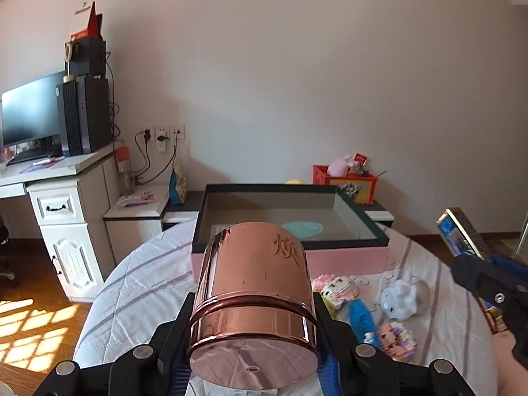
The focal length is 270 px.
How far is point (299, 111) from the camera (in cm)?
136.6
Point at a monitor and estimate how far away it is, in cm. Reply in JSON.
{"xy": [37, 125], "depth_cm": 108.3}
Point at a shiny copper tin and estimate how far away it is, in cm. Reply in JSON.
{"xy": [253, 330], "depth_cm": 6.9}
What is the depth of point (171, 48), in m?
1.153
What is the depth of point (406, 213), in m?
1.714
